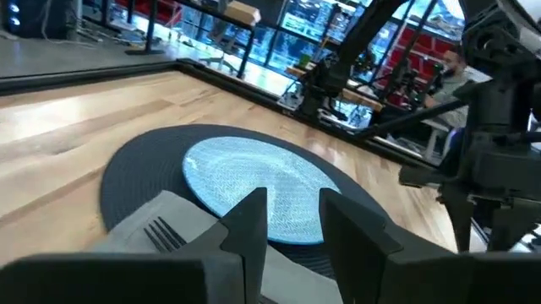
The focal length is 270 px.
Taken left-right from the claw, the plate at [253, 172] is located 0.037 m to the left.
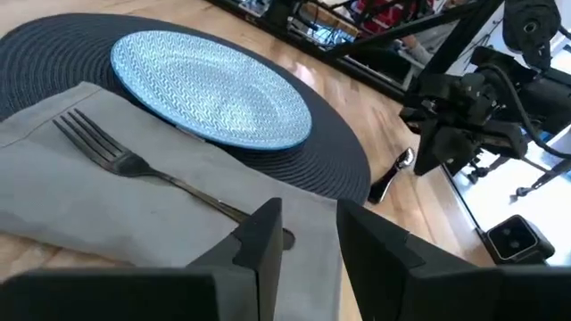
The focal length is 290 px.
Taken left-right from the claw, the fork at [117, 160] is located 0.126 m to the left.
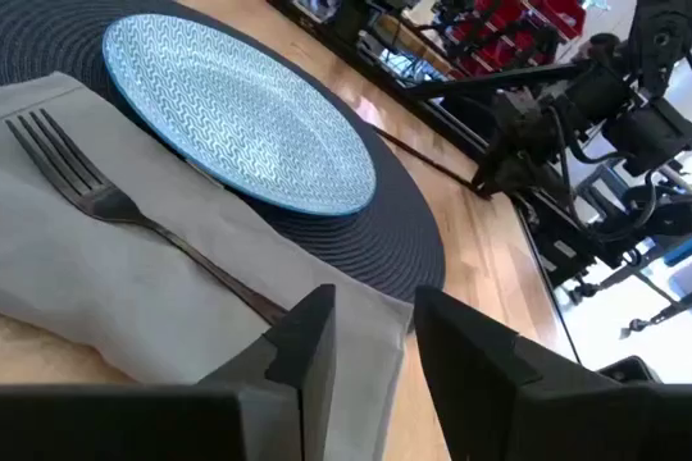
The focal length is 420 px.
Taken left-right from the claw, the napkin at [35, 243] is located 0.130 m to the left.
